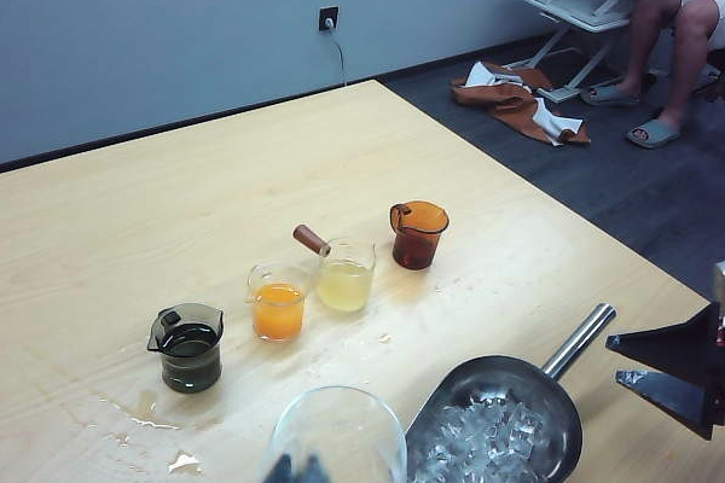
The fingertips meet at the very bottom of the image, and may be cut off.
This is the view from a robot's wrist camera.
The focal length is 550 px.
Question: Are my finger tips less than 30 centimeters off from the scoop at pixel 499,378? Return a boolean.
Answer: false

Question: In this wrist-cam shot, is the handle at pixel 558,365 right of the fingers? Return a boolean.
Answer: true

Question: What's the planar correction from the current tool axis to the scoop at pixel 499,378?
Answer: 13.9 centimeters to the right; 24.9 centimeters down

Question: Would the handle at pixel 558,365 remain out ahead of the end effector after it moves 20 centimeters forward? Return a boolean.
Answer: true

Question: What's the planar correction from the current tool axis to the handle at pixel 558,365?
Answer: 19.3 centimeters to the right; 24.2 centimeters down

